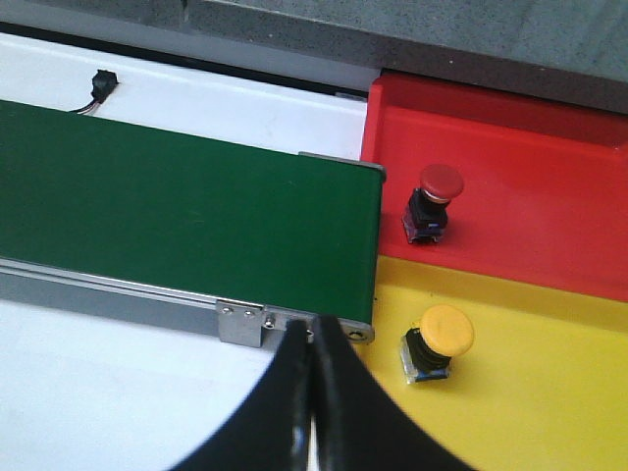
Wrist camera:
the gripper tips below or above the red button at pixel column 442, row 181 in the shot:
below
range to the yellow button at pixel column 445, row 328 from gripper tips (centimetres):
24.1
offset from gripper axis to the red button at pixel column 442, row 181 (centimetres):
right: 10.5 / down: 3.8
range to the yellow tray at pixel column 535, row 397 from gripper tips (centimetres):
33.9
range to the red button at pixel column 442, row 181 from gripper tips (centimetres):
31.9
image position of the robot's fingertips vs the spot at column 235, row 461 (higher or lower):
higher
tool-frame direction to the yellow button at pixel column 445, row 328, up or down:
down
